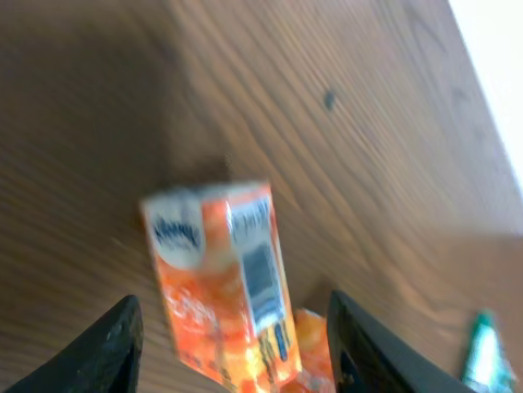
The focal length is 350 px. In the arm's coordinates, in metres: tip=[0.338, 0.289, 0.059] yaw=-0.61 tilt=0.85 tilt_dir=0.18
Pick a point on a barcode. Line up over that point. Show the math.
Barcode: pixel (262, 278)
Spot straight below the gripper: (130, 296)
Gap right in the picture ≈ 0.023 m
Gap up in the picture ≈ 0.010 m
Picture right, in the arm's axes = (cos(yaw), sin(yaw)) = (cos(-0.61), sin(-0.61)) = (0.820, -0.573)
Picture up, in the arm's axes = (-sin(yaw), cos(yaw)) = (0.573, 0.820)
Move = gap right * picture right + gap up * picture up = 0.023 * (0.820, -0.573) + 0.010 * (0.573, 0.820) = (0.025, -0.005) m
Target = tip + move = (0.338, 0.289) + (0.025, -0.005) = (0.363, 0.284) m
Distance to move = sqrt(0.025^2 + (-0.005)^2) = 0.025 m
Lined up before the move (within 0.02 m)? 0.025 >= 0.02, so no
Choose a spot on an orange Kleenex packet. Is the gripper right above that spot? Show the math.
Orange Kleenex packet: pixel (208, 223)
Spot straight below the gripper: (130, 296)
Gap right in the picture ≈ 0.004 m
Gap up in the picture ≈ 0.029 m
Picture right, in the arm's axes = (cos(yaw), sin(yaw)) = (cos(-0.61), sin(-0.61)) = (0.820, -0.573)
Picture up, in the arm's axes = (-sin(yaw), cos(yaw)) = (0.573, 0.820)
Move = gap right * picture right + gap up * picture up = 0.004 * (0.820, -0.573) + 0.029 * (0.573, 0.820) = (0.020, 0.021) m
Target = tip + move = (0.338, 0.289) + (0.020, 0.021) = (0.358, 0.310) m
Distance to move = sqrt(0.020^2 + 0.021^2) = 0.029 m
Lined up (within 0.02 m)? 0.029 >= 0.02, so no
